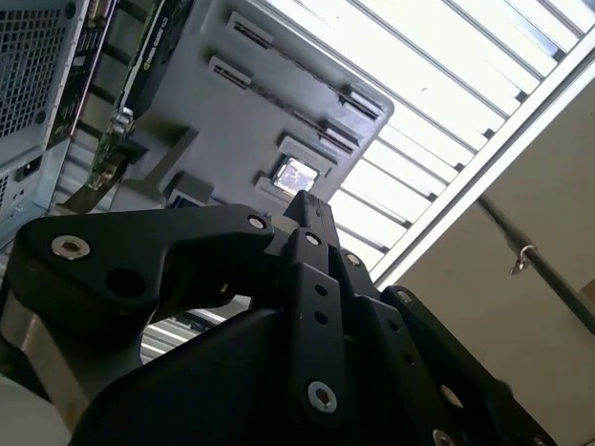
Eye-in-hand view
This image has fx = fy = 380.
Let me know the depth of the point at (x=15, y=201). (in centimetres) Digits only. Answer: 34.9
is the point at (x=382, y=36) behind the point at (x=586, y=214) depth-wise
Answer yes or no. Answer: no
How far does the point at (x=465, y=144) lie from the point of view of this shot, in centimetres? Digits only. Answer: 36.3
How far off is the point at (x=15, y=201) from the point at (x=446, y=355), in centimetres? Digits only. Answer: 39.7
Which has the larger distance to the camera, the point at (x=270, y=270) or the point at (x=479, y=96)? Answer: point at (x=479, y=96)
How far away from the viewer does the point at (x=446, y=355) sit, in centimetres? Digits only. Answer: 9.6
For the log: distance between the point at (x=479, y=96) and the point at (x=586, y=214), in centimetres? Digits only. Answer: 124.6
